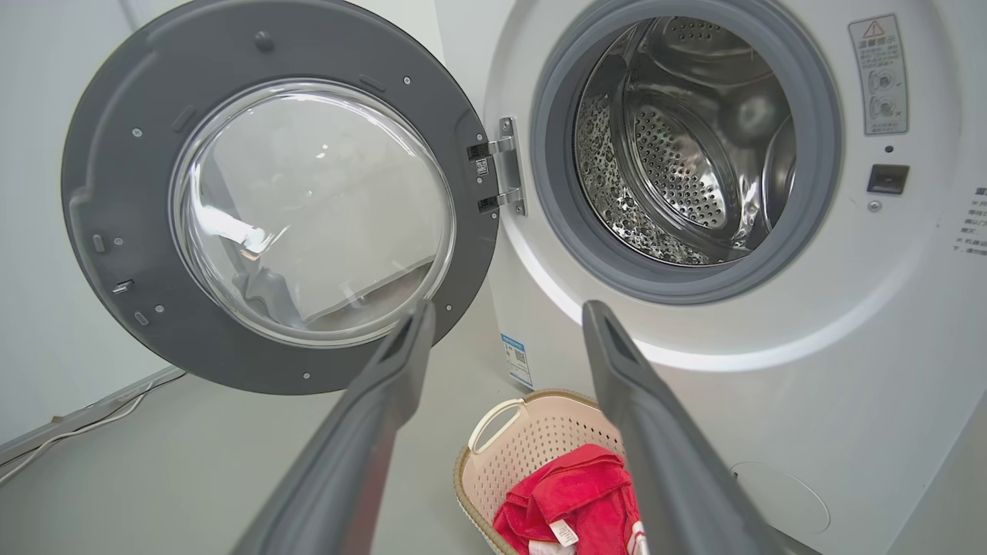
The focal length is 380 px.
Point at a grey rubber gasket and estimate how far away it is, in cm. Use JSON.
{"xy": [656, 282], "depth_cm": 41.7}
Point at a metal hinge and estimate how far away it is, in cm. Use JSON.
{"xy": [502, 147], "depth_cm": 47.1}
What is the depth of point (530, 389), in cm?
73.3
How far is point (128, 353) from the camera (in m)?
0.83
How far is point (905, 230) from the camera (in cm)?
23.9
